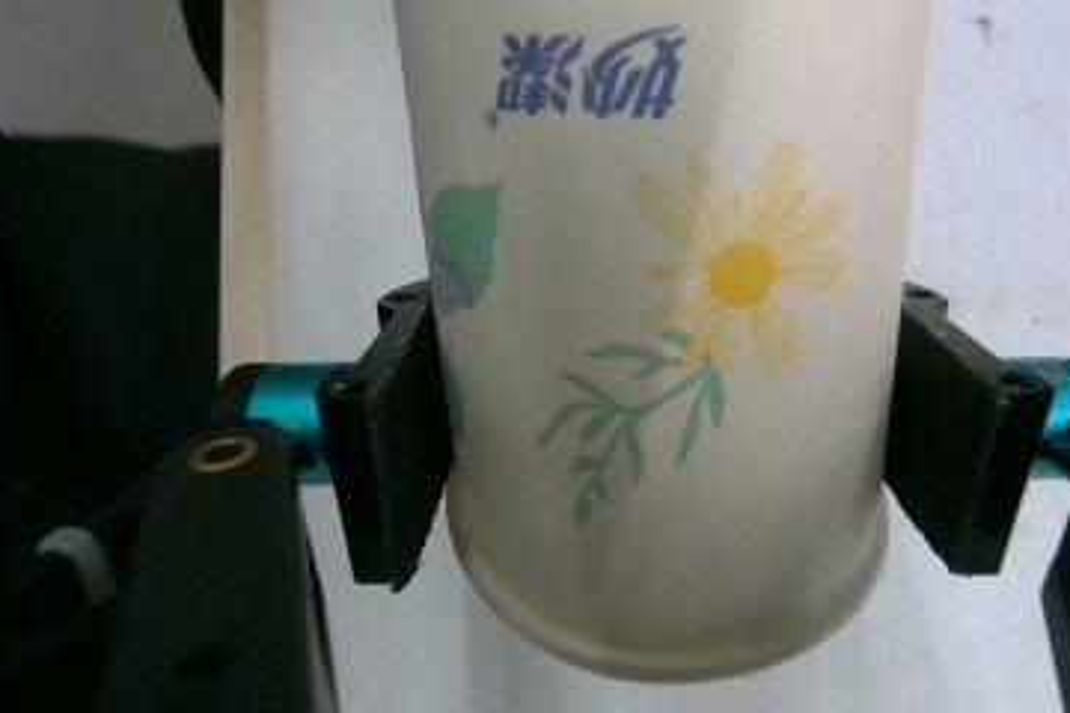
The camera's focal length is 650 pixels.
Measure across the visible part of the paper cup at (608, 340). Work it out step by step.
True size ≈ 5.7 cm
Endpoints: (441, 340), (893, 340)
Apparent size = 893 − 441 = 452 px
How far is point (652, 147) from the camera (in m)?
0.06
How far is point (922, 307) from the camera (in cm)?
9.7
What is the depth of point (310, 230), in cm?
17.5
